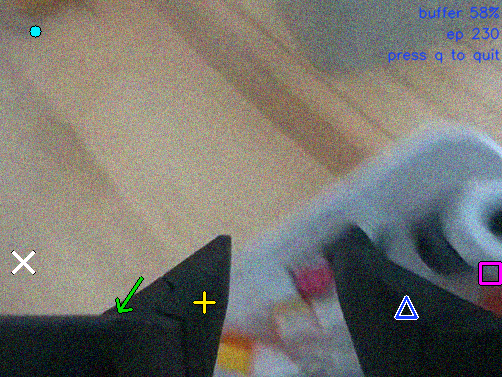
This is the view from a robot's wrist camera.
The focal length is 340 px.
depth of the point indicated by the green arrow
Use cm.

6.0

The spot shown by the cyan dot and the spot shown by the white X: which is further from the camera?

spot shown by the cyan dot

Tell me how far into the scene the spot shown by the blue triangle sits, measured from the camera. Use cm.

6.3

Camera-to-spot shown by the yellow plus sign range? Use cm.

7.2

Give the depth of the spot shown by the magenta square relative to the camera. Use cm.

12.1

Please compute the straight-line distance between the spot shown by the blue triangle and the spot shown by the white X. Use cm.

24.8

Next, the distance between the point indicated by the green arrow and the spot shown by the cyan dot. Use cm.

32.0

